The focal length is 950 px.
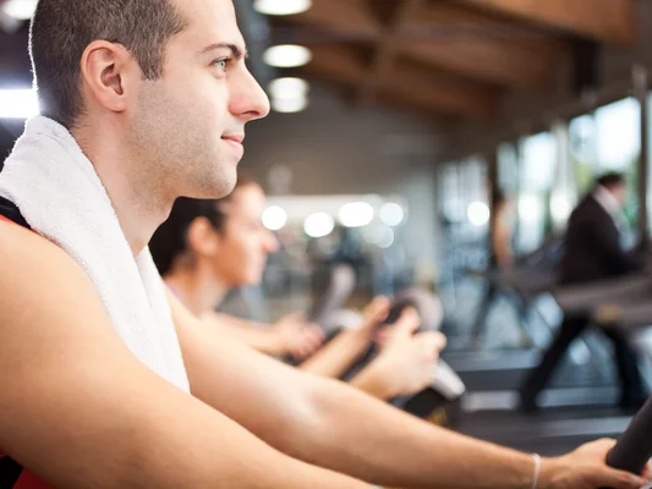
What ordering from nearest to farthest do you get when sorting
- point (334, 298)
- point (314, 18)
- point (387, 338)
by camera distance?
point (387, 338) < point (334, 298) < point (314, 18)

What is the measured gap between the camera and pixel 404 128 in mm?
17143

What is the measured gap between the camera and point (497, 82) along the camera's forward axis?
12.6 m

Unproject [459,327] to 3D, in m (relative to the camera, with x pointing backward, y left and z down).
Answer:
(-11.31, -1.58, 0.98)

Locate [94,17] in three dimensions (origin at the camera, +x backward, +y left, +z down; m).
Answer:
(-0.98, 0.24, -0.23)

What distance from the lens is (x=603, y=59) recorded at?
8.64 meters

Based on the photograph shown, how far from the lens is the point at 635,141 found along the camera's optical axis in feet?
24.5

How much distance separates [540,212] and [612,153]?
2.25m

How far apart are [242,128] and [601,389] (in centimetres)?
666

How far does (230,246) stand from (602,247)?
3983mm

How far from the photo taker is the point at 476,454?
1294 millimetres

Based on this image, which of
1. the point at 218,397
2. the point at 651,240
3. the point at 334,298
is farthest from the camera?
the point at 651,240

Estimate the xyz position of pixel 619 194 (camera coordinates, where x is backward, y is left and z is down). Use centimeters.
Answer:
(-634, -195, -33)

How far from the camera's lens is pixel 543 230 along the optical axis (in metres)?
10.2

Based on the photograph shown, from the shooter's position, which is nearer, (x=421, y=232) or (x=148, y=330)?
(x=148, y=330)

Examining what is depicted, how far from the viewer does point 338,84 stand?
1675cm

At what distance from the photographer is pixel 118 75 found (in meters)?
0.99

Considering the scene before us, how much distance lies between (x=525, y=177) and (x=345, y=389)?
9.98 meters

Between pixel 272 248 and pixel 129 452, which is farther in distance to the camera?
pixel 272 248

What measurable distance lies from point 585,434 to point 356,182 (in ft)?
36.9

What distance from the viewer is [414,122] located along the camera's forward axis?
17206 mm

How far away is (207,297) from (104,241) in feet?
5.84

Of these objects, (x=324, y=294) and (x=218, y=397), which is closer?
(x=218, y=397)
